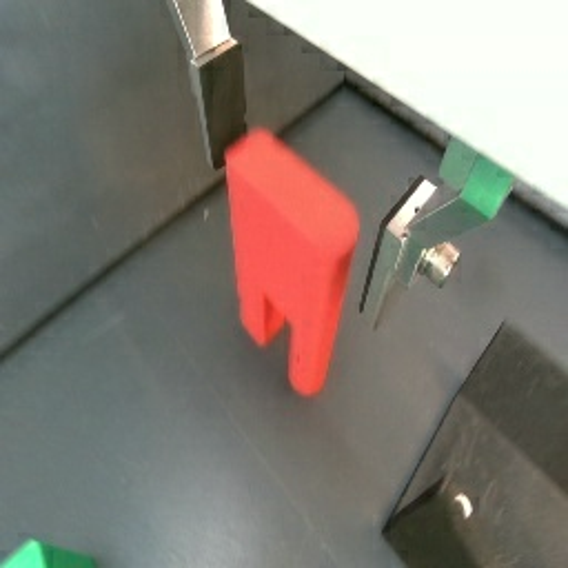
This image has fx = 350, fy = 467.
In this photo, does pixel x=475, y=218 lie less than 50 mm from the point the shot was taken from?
No
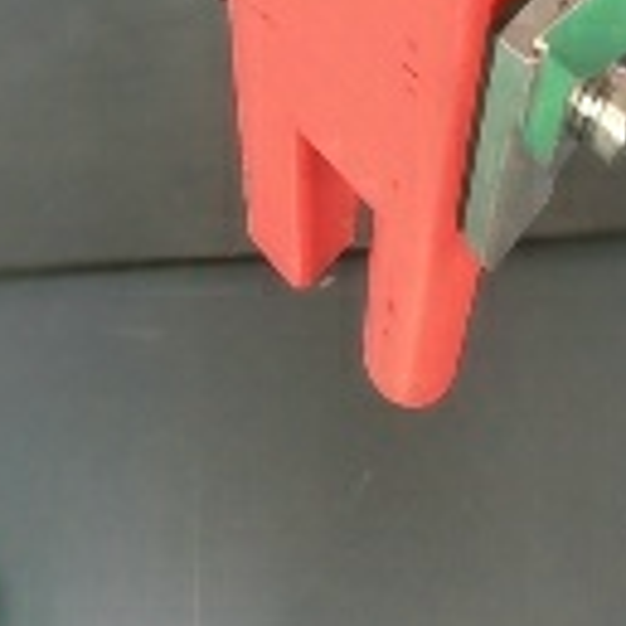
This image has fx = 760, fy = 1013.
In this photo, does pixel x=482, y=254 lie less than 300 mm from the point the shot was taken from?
Yes
